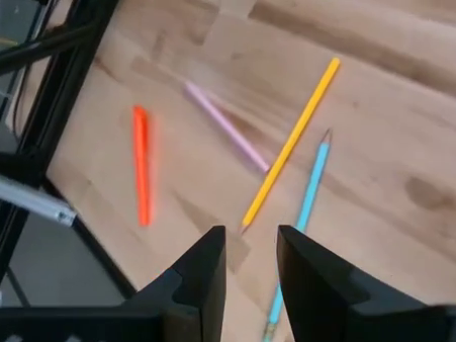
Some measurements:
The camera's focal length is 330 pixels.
If the orange pencil located at (141, 127) were mistakenly moved to exactly where the yellow pencil located at (273, 173) is, would it shift to the right or left?
[a] left
[b] right
-> [b] right
Which would a vertical shutter slit moving right-to-left across the frame expose first, the orange pencil located at (141, 127) or the yellow pencil located at (273, 173)?
[a] the yellow pencil
[b] the orange pencil
-> [a] the yellow pencil
